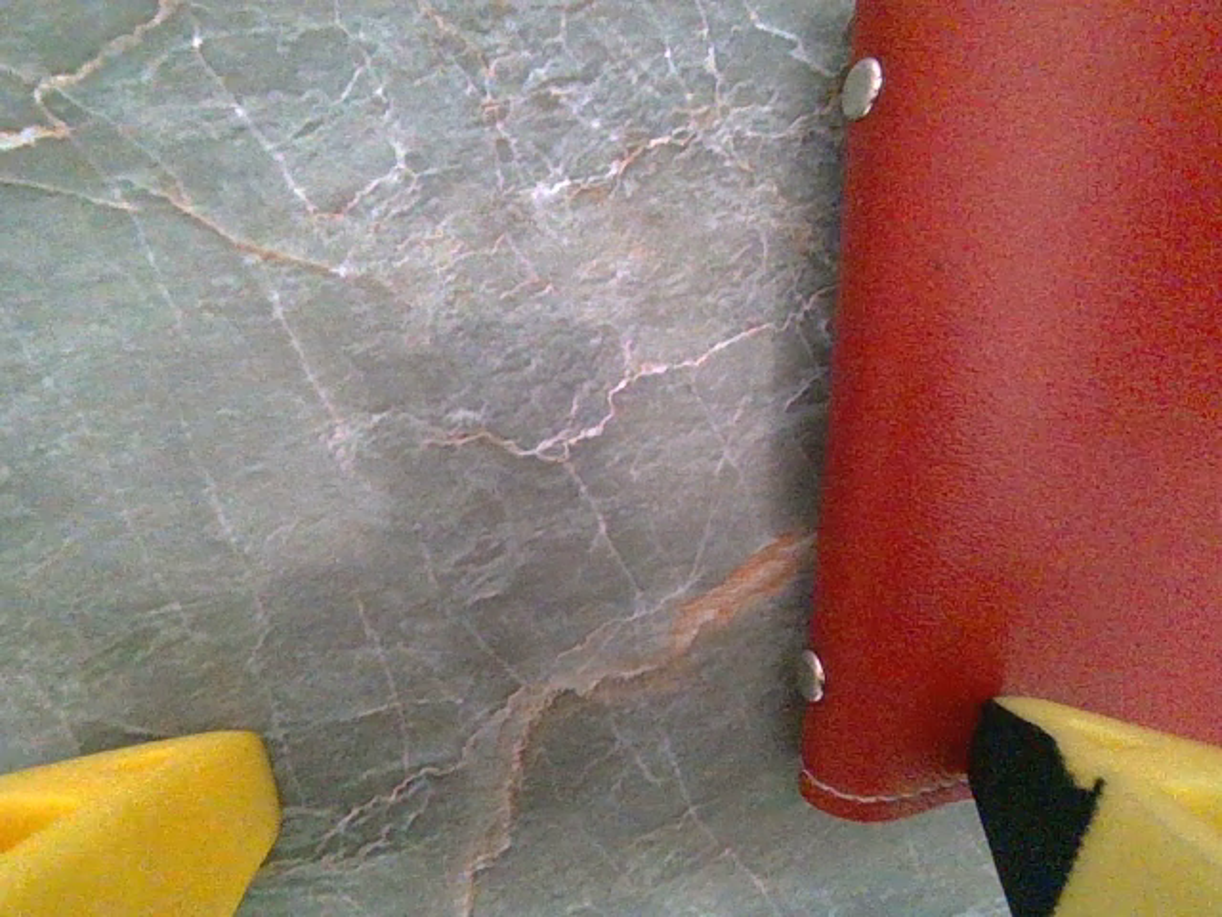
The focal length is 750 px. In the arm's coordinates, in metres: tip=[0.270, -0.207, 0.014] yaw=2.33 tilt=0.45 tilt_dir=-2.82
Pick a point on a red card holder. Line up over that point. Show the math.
Red card holder: pixel (1020, 516)
Spot straight below the gripper: (602, 719)
Gap right in the picture ≈ 0.048 m
Gap up in the picture ≈ 0.027 m
Picture right, in the arm's axes = (cos(yaw), sin(yaw)) = (cos(2.33), sin(2.33)) = (-0.688, 0.725)
Picture up, in the arm's axes = (-sin(yaw), cos(yaw)) = (-0.725, -0.688)
Move = gap right × picture right + gap up × picture up = 0.048 × (-0.688, 0.725) + 0.027 × (-0.725, -0.688) = (-0.053, 0.016) m
Target = tip + move = (0.270, -0.207) + (-0.053, 0.016) = (0.217, -0.191) m
Distance to move = √((-0.053)² + 0.016²) = 0.055 m
Lined up to begin with (within 0.02 m)? 0.055 ≥ 0.02, so no
